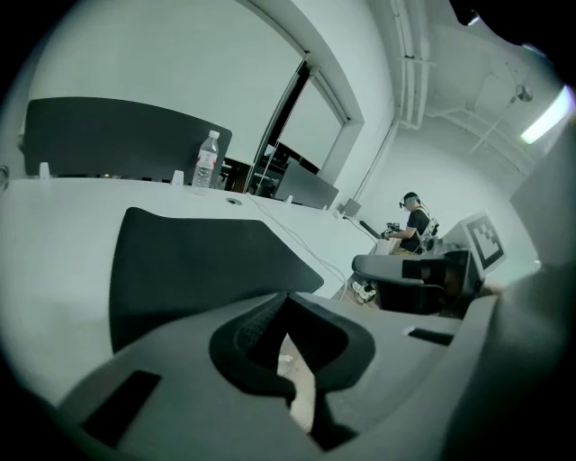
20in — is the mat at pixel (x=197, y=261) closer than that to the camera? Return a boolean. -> True
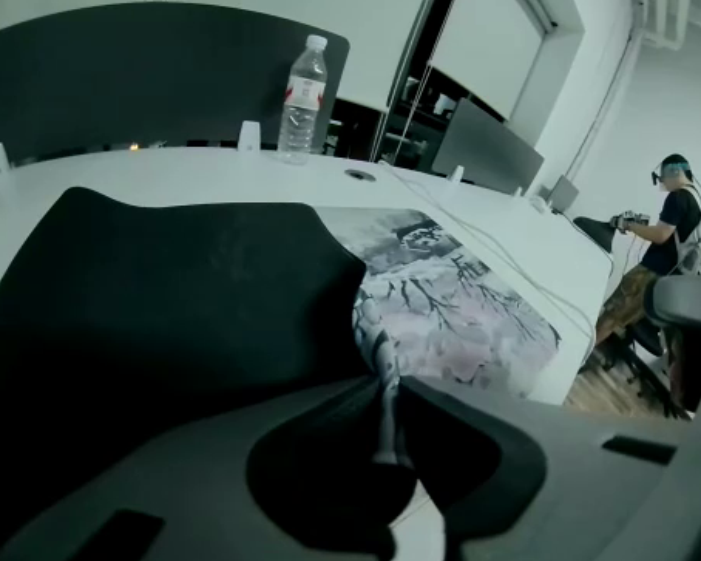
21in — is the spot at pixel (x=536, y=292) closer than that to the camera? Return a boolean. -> True
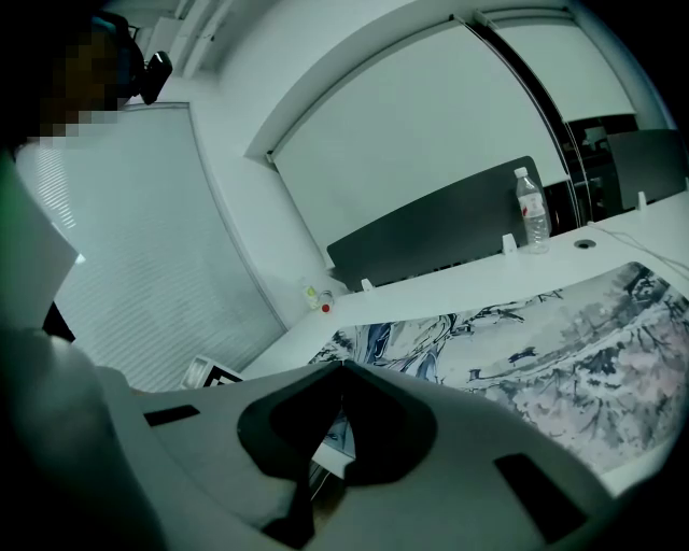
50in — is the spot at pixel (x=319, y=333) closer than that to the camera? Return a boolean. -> True
